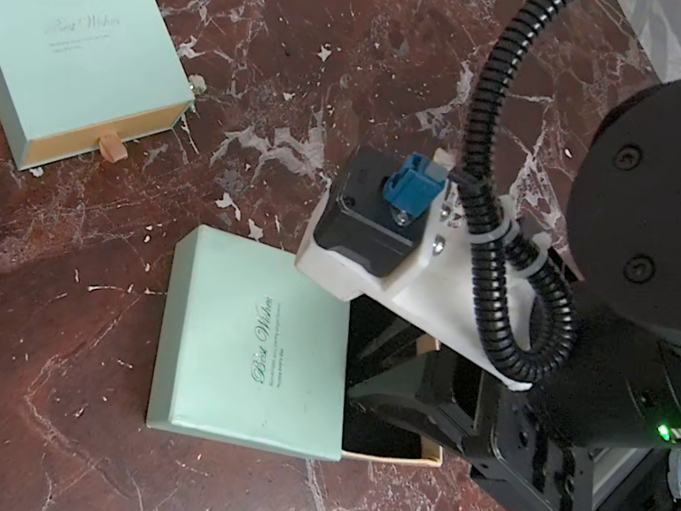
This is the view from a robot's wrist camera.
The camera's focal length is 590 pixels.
Estimate the camera's range to point (318, 52). No need to be exact. Tell me briefly.
Somewhere near 412 mm.
Which sits closer to the camera, point (355, 98) or point (401, 242), in this frame? Tell me briefly.
Closer: point (401, 242)
Which sits in front relative to the camera, point (258, 187) or point (188, 417)? Answer in a sentence.
Point (188, 417) is in front.
How far apart are point (168, 87) and point (318, 52) in real space, point to point? No need to be exact. Answer in a sentence.
I'd say 148 mm.
Which is at less depth: point (168, 87) or point (553, 340)? Answer in a sentence.
It's point (553, 340).
Calculate the distance from point (355, 98) to point (553, 340). No need to be exact. Tell me briefly.
approx 243 mm
dist point (258, 187) to point (401, 242)? No need to be exact. Tell me briefly.
Around 167 mm, point to point.
